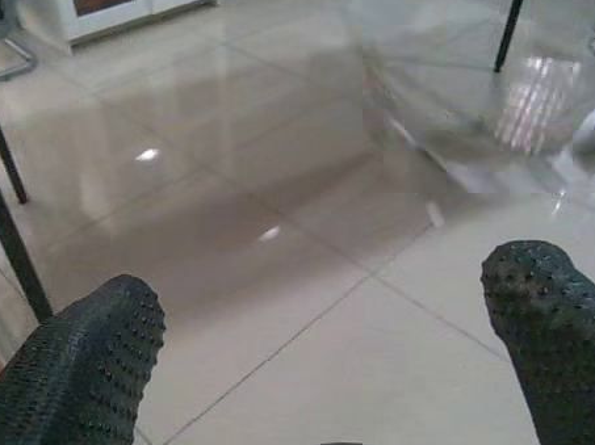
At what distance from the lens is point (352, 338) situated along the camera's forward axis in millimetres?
993

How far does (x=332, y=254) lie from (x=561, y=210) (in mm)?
568

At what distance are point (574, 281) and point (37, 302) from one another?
0.789 meters

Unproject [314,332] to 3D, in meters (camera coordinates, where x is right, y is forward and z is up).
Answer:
(0.032, 1.001, -0.210)

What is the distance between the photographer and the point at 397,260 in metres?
1.139

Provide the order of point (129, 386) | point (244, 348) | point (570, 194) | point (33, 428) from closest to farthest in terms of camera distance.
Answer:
point (33, 428) → point (129, 386) → point (244, 348) → point (570, 194)

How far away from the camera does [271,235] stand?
118.4cm

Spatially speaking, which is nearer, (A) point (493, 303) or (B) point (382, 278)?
(A) point (493, 303)

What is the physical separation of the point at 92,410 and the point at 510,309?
68 mm

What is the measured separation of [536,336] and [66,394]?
68 mm

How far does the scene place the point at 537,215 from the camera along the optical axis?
1257mm

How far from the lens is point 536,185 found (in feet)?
4.389

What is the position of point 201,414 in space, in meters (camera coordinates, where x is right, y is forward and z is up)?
(-0.162, 0.876, -0.325)

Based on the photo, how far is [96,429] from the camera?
0.069 metres

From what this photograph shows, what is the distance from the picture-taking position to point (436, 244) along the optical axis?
117.8 cm

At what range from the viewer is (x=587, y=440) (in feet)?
0.223

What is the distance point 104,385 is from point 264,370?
0.899 metres

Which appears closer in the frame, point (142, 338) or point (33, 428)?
point (33, 428)

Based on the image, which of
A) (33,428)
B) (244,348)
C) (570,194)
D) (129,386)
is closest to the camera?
(33,428)

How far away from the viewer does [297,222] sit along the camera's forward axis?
1215 millimetres

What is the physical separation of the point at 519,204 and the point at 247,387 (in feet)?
2.607

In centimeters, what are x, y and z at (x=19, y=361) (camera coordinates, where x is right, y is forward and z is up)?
(-3.6, 6.7, -1.8)

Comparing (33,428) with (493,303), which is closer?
(33,428)
